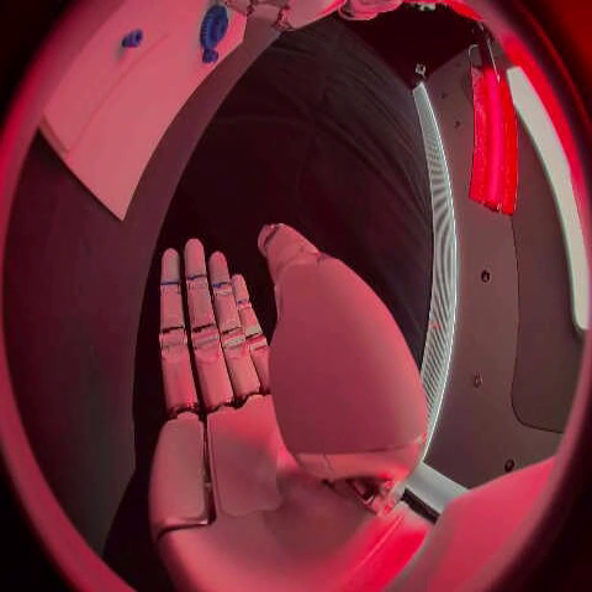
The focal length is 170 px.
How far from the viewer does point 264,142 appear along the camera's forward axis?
0.934 feet

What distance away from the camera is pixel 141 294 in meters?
0.235

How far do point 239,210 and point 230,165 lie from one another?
0.271 feet

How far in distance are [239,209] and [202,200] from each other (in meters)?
0.073

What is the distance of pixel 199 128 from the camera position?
254mm

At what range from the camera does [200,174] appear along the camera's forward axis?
26.0 cm

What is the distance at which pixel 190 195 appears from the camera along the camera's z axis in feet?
0.842

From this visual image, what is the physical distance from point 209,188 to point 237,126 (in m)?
0.135

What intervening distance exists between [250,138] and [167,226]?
217mm

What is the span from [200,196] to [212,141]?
0.360 feet

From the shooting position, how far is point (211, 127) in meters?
0.264

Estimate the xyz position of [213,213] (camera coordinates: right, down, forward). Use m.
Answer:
(-0.138, -0.117, 0.265)

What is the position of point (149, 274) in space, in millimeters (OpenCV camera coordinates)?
(-262, -32, 242)

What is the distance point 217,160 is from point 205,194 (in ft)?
0.207

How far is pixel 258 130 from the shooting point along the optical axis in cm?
28.3

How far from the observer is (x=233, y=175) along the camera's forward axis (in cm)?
27.2

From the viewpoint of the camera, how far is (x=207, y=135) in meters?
0.263

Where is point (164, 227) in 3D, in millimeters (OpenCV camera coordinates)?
(-236, -102, 247)
